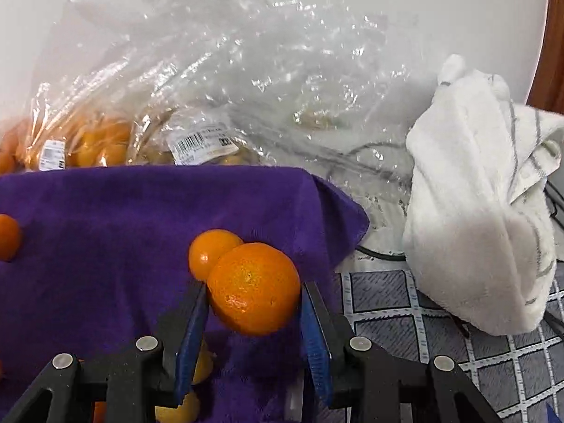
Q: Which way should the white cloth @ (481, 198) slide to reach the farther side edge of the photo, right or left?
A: left
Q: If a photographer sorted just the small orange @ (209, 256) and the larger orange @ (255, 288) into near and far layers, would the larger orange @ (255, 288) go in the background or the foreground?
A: the foreground
